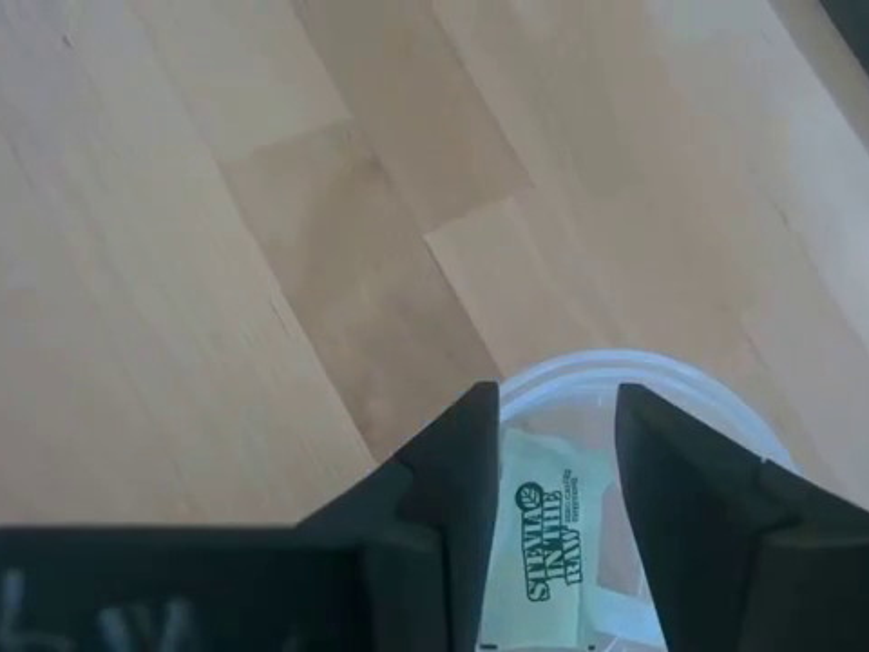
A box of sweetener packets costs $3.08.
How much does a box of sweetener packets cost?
It costs $3.08.
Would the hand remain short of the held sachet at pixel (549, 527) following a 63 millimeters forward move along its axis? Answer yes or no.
no
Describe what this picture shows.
A dark two-fingered gripper is positioned over a round clear container holding a pale green Stevia in the Raw packet on a light wooden surface.
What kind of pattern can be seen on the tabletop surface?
It has a wood grain pattern made of joined planks in slightly different shades.
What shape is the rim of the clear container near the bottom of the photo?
The rim of the container is round.
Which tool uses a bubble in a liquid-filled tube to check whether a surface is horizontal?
A spirit level
